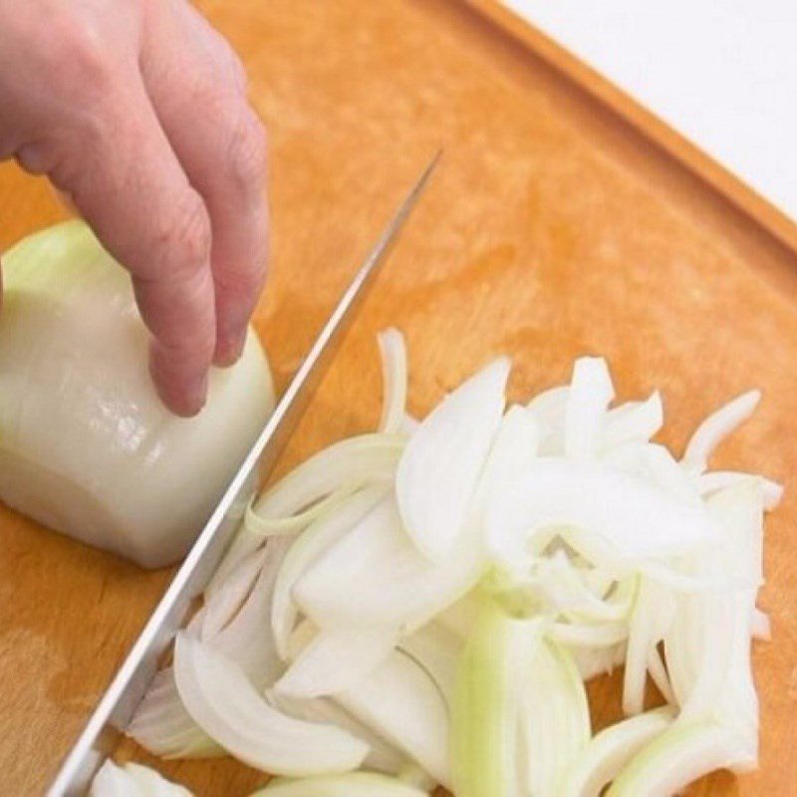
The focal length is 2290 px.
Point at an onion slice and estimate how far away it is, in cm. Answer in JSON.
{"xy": [449, 461], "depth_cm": 56.1}
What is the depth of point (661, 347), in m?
0.630
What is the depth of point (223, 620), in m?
0.558
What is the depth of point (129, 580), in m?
0.575
